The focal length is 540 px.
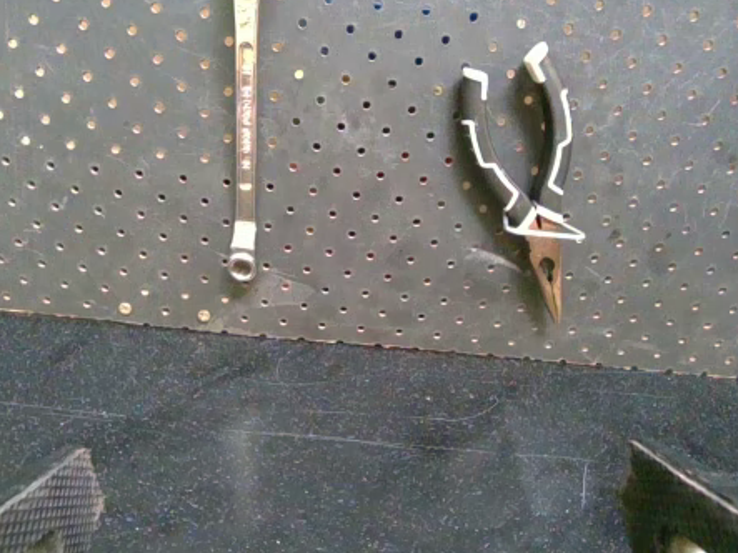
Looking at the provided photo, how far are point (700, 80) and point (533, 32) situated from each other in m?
0.099

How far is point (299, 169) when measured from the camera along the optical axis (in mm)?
314

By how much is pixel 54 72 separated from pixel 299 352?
0.705 feet

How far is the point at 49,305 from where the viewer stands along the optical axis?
344mm

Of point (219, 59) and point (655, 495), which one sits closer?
point (655, 495)

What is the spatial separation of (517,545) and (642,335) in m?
0.188

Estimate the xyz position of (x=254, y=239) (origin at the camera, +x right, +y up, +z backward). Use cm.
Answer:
(-6.9, 2.2, -32.1)

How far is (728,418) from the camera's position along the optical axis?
0.351 metres

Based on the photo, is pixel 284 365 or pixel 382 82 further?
pixel 284 365

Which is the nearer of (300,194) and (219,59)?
(219,59)

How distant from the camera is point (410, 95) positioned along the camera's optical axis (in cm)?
30.0

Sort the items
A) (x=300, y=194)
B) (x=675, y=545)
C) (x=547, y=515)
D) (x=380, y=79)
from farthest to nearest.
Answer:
(x=300, y=194) → (x=380, y=79) → (x=547, y=515) → (x=675, y=545)

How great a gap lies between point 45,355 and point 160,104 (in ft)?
0.548

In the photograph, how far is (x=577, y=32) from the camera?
0.290 metres

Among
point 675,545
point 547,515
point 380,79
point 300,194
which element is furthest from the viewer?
point 300,194

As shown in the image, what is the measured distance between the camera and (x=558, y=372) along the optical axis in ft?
1.208

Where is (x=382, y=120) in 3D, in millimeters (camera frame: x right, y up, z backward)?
(7, 88, -305)

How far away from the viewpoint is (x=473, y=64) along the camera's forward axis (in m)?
0.295

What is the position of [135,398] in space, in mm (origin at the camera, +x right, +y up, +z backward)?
(-132, -69, -299)

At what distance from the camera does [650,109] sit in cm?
30.9

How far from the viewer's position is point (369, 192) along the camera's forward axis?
0.322 metres

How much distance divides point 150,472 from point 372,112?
222mm

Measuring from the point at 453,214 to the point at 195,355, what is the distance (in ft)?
0.601
